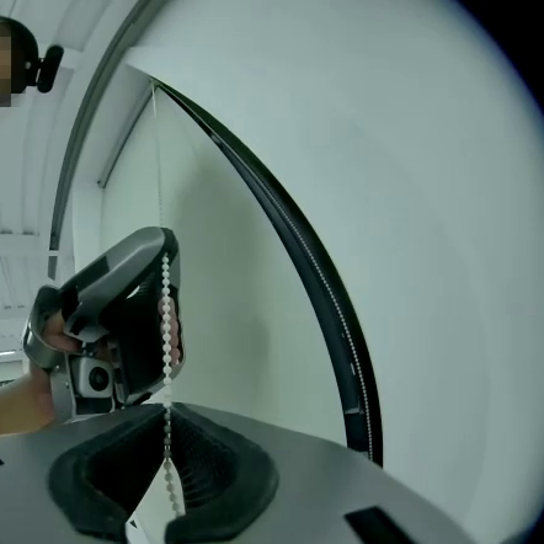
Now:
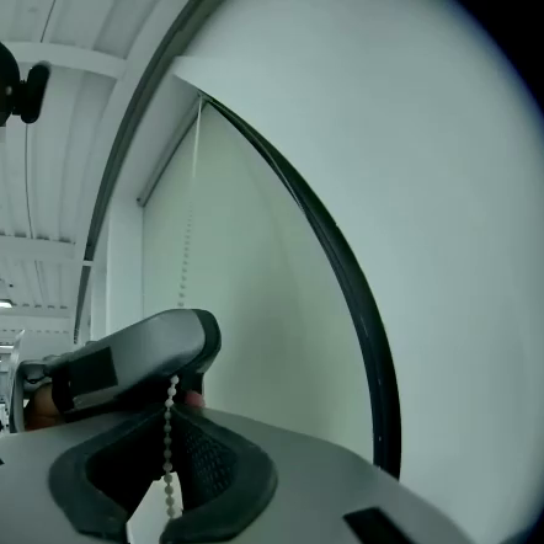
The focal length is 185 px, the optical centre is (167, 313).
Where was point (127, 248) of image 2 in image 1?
[90, 226]
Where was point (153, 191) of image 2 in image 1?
[111, 172]
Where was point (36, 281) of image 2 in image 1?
[3, 280]
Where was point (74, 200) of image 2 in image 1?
[35, 190]
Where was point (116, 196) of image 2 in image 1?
[77, 180]
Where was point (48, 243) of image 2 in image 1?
[12, 236]
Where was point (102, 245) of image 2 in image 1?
[67, 233]
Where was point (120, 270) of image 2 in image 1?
[85, 246]
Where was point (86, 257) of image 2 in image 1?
[52, 247]
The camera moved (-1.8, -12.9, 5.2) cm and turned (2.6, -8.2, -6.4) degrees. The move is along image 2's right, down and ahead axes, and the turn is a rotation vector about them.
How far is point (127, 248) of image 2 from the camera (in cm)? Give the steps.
Match in image 1: (90, 226)
Lens distortion: too large to triangulate
Depth ≈ 98.9 cm
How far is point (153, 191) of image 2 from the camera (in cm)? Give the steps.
Match in image 1: (111, 172)
Lens distortion: too large to triangulate
Depth ≈ 107.1 cm
